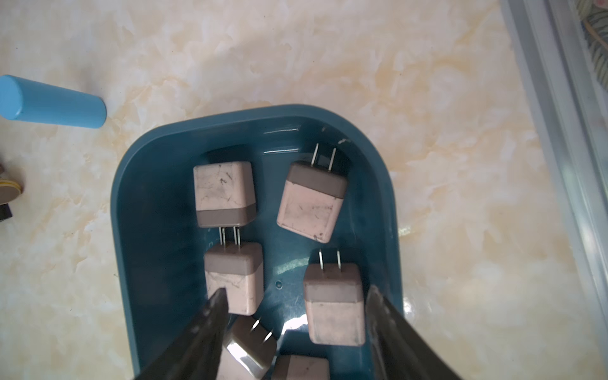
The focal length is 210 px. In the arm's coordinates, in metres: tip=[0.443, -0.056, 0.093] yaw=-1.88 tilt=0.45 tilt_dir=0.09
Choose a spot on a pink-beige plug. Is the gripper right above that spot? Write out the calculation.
Pink-beige plug: pixel (315, 187)
Spot straight below the gripper: (318, 247)
Error right in the image ≈ 0.001 m
Error up in the image ≈ 0.046 m
Image right, in the arm's axes = (cos(yaw), sin(yaw)) = (cos(-1.88), sin(-1.88)) = (-0.304, -0.953)
Image up, in the arm's axes = (-sin(yaw), cos(yaw)) = (0.953, -0.304)
Move = error right × image right + error up × image up = 0.001 × (-0.304, -0.953) + 0.046 × (0.953, -0.304) = (0.044, -0.015) m
Target = tip + move = (0.443, -0.056) + (0.044, -0.015) = (0.487, -0.071) m
Distance to move = √(0.044² + (-0.015)²) = 0.046 m
Lined up (within 0.02 m)? 0.046 ≥ 0.02, so no
